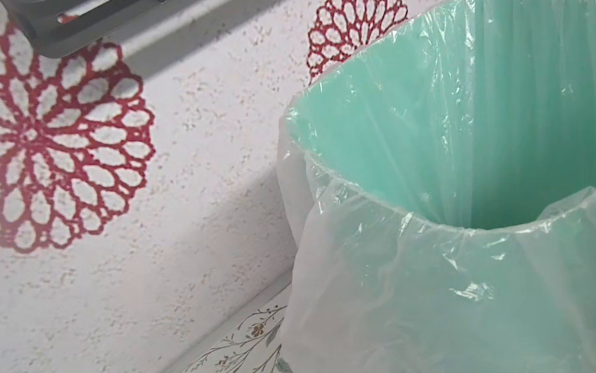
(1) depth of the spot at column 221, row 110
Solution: Roughly 48.8 centimetres.
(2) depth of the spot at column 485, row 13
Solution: Roughly 35.3 centimetres.
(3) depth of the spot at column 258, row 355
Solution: Roughly 49.6 centimetres.
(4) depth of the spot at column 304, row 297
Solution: Roughly 23.3 centimetres.
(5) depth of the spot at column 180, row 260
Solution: Roughly 51.0 centimetres.
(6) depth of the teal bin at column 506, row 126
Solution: Roughly 36.4 centimetres.
